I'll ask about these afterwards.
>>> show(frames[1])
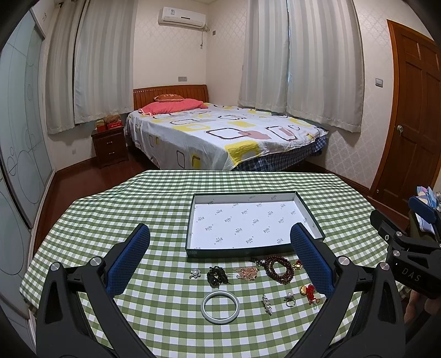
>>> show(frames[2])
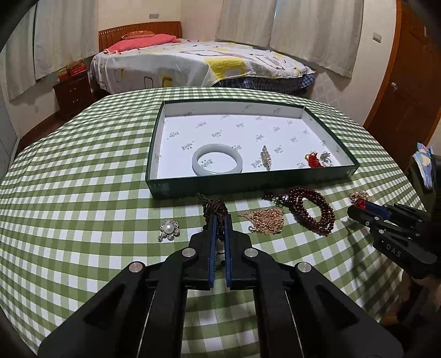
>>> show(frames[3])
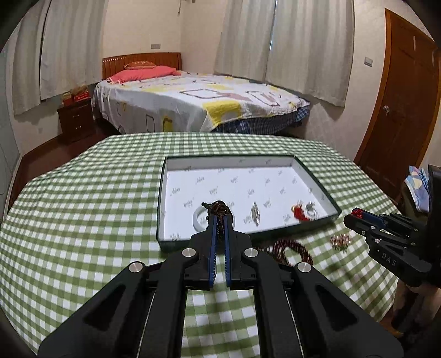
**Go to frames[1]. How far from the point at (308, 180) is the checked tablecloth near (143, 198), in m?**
0.66 meters

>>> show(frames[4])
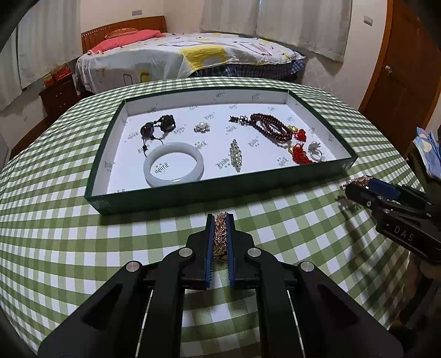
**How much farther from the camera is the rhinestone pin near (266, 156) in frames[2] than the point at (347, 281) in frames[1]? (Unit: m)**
0.20 meters

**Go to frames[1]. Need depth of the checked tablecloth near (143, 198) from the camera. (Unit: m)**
0.53 meters

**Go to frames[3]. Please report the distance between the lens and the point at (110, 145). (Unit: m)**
0.48 meters

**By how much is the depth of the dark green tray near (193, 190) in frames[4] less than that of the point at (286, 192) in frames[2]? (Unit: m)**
0.07 meters

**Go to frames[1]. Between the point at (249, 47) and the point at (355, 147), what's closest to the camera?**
The point at (355, 147)

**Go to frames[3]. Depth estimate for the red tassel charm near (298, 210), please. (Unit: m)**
0.29 meters

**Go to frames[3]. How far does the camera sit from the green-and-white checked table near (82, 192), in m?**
0.28 meters

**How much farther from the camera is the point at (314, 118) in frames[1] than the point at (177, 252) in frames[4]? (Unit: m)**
1.47 meters

